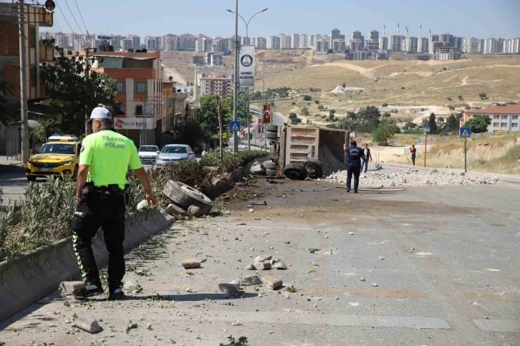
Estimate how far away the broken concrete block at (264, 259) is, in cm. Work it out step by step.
Endpoints: (254, 258), (271, 258)
Physical span ≈ 23.8 cm
Span in the image = 271 - 254 = 17 px
Focal length ≈ 770 px
Depth = focal length × physical span / span in the image = 770 × 23.8 / 17 = 1078.0 cm
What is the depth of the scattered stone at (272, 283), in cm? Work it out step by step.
Endpoints: (261, 279), (283, 283)
Physical span ≈ 25.1 cm
Span in the image = √((283 - 261)² + (283 - 279)²) = 22 px
Depth = focal length × physical span / span in the image = 770 × 25.1 / 22 = 878.5 cm
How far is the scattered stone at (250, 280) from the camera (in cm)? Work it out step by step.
Endpoints: (239, 282), (260, 279)
Physical span ≈ 25.9 cm
Span in the image = √((260 - 239)² + (282 - 279)²) = 21 px
Depth = focal length × physical span / span in the image = 770 × 25.9 / 21 = 949.7 cm
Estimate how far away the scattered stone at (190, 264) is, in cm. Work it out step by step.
Endpoints: (181, 264), (200, 263)
Physical span ≈ 25.5 cm
Span in the image = √((200 - 181)² + (264 - 263)²) = 19 px
Depth = focal length × physical span / span in the image = 770 × 25.5 / 19 = 1033.4 cm
